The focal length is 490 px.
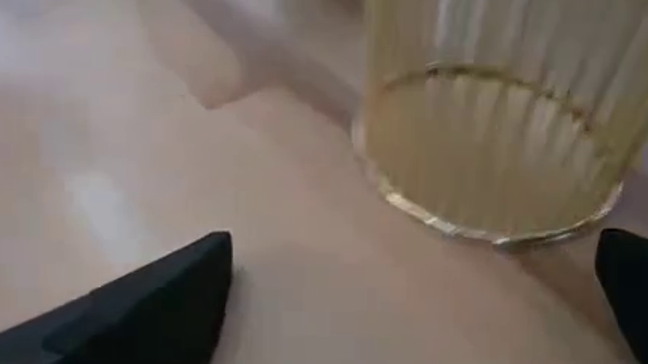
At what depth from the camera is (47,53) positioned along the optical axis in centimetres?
17.3

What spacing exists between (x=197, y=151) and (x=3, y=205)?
1.87 inches

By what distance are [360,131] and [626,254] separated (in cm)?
8.4

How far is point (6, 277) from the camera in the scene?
0.114m

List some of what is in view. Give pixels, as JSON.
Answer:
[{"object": "gold wire cup", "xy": [528, 98]}]

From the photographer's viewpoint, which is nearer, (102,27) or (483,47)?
(483,47)

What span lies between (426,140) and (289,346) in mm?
52

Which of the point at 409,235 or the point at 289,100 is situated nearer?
the point at 409,235

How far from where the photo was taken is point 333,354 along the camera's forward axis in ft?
0.338

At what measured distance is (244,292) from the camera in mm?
113

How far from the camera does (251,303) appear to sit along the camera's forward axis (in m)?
0.111

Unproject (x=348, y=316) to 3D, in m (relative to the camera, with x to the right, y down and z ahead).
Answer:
(0.006, 0.030, 0.109)

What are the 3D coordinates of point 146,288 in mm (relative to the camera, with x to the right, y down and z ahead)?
(-27, 17, 80)

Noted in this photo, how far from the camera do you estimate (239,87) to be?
0.165 meters

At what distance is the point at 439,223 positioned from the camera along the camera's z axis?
12.5 cm

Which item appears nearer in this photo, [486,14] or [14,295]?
[486,14]

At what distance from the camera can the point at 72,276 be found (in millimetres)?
114
